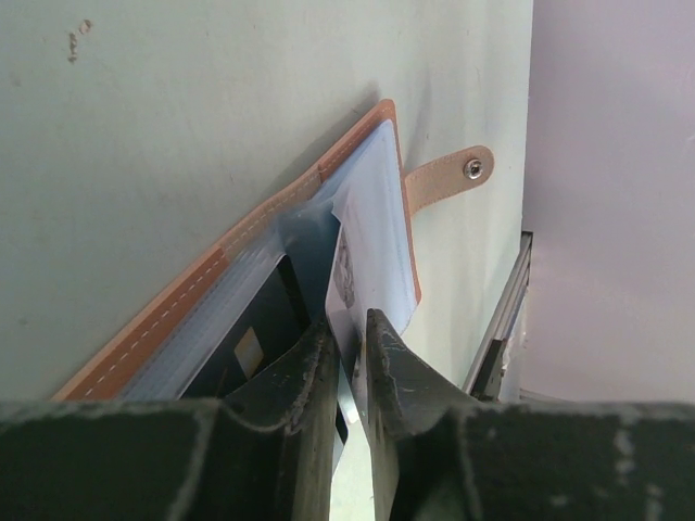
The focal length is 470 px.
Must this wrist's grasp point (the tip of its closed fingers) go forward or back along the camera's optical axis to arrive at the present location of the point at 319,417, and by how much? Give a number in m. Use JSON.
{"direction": "back", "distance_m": 0.066}

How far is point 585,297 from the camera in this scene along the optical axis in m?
0.639

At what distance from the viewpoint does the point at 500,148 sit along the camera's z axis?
39.4 centimetres

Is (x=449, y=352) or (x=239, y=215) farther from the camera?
(x=449, y=352)

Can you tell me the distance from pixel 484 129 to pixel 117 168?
0.299 meters

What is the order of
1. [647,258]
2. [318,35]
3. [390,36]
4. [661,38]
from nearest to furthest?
[318,35] → [390,36] → [661,38] → [647,258]

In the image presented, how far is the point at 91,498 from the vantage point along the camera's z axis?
0.098 feet

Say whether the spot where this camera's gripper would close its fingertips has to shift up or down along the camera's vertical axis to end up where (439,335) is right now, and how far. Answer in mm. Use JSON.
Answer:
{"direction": "down", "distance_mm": 31}

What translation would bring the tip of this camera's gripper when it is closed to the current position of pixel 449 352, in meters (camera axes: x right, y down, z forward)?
(0.072, 0.047, 0.182)

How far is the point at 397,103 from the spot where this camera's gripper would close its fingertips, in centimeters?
10.0

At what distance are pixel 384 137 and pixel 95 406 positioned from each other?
0.152m

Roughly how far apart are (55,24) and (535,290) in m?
0.680

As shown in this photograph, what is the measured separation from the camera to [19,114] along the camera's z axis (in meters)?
0.073

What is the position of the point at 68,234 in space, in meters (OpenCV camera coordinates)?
(-0.049, -0.005, 0.083)

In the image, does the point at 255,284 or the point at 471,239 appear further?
the point at 471,239

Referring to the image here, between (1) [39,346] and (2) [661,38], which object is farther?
(2) [661,38]

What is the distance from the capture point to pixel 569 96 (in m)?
0.528

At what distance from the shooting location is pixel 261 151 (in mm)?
125

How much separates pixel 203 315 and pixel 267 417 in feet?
0.137

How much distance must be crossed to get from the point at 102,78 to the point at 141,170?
0.058 ft

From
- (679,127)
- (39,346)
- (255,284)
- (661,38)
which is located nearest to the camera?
(39,346)

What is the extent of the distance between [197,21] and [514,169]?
41.4cm

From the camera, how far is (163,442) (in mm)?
32

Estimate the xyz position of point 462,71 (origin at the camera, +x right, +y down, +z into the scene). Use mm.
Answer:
(67, -111, 271)

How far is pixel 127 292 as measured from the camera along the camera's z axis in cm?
9.5

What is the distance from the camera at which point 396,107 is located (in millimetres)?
197

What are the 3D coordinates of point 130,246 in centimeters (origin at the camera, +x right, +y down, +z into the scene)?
(-4.3, -0.3, 9.4)
